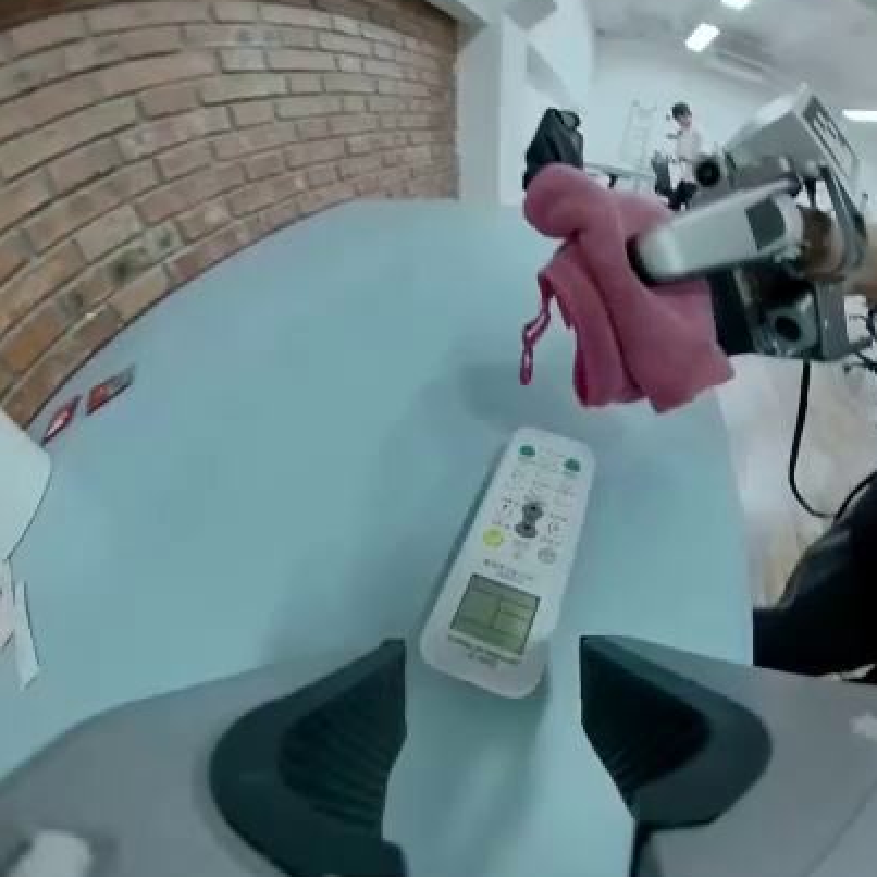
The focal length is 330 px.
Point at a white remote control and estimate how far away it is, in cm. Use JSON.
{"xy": [514, 566], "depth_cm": 13.8}
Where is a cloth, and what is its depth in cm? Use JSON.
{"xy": [625, 305], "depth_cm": 11.8}
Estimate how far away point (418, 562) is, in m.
0.158
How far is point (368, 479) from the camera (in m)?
0.185
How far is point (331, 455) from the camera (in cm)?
19.5
